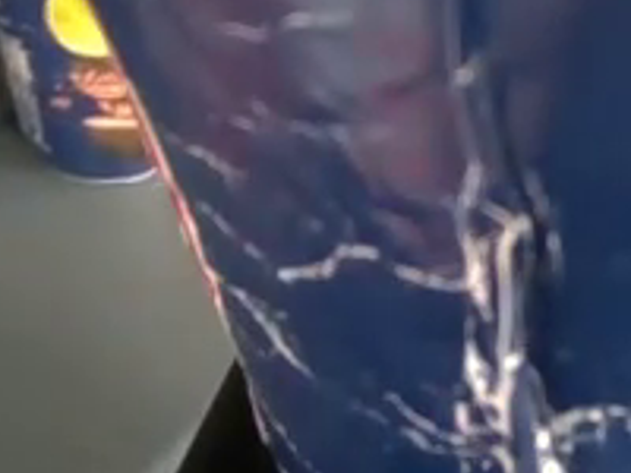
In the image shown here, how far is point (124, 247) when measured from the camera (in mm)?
412

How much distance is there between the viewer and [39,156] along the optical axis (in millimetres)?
436

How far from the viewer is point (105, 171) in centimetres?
41.1

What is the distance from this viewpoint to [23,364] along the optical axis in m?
0.38

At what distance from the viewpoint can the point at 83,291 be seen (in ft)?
1.30

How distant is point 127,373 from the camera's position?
0.38 meters

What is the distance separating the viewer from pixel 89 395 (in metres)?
0.37

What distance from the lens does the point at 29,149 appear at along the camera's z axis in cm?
43.8
